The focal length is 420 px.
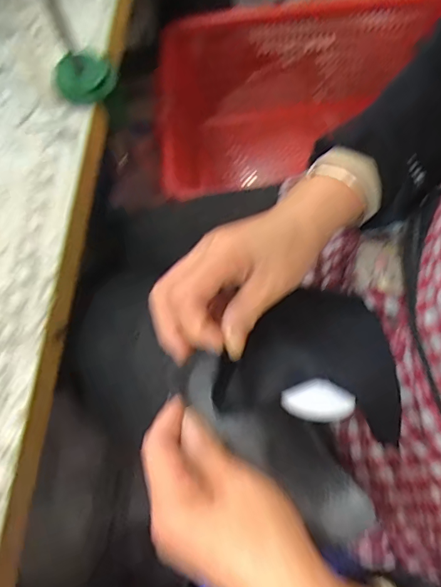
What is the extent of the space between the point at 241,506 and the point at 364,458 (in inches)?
6.05

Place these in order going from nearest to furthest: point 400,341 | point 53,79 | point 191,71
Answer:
point 400,341 → point 53,79 → point 191,71

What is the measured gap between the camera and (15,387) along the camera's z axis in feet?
1.10

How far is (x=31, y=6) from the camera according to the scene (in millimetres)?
477

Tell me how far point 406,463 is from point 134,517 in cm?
83.8

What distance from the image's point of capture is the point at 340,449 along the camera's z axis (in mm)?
347

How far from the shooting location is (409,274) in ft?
1.12

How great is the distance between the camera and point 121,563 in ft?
3.06

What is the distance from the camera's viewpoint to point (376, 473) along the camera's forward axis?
1.090 ft

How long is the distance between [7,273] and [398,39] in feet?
2.99

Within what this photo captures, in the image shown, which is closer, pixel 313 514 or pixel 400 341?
pixel 313 514

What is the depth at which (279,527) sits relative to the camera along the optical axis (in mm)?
221

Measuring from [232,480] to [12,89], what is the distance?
1.471 ft

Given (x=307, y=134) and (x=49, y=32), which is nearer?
(x=49, y=32)

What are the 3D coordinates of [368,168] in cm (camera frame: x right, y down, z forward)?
(11.1, -9.3, 31.7)

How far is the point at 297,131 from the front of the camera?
3.334 ft

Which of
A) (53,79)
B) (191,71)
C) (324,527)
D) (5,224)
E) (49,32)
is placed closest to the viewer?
(324,527)

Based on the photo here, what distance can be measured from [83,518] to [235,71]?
3.507 ft

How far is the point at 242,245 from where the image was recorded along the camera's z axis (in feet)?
0.90

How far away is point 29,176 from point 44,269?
0.10m

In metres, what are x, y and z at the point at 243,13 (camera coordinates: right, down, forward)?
(0.050, -0.601, 0.910)

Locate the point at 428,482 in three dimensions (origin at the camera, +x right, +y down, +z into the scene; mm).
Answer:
(157, 143, 321)

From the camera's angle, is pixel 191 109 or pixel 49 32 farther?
pixel 191 109
